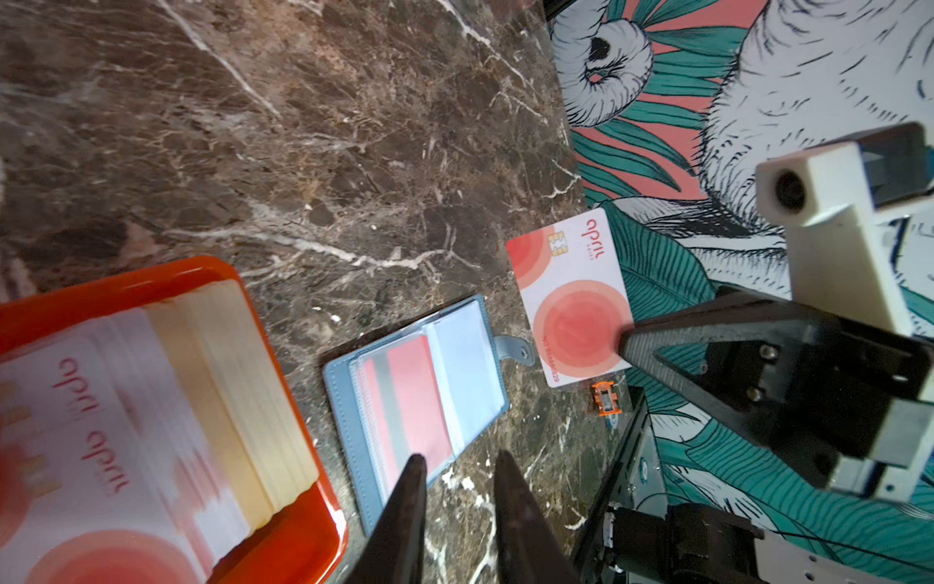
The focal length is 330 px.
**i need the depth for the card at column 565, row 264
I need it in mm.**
179 millimeters

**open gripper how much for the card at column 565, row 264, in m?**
0.054 meters

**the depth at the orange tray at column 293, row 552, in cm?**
14.2 centimeters

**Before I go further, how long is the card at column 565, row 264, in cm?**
8.4 centimeters

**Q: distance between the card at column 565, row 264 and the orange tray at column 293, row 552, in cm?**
18.1 centimeters

